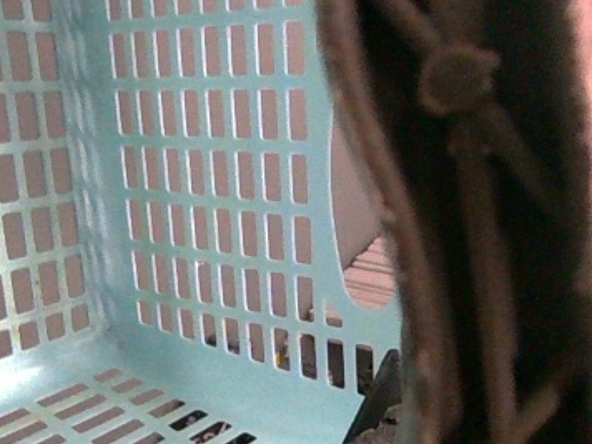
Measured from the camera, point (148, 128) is 0.32 m away.
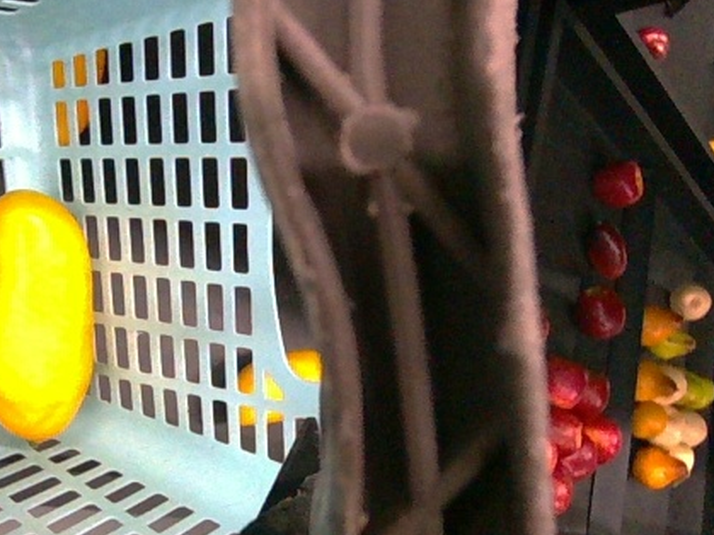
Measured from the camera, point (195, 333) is 0.30 m away.
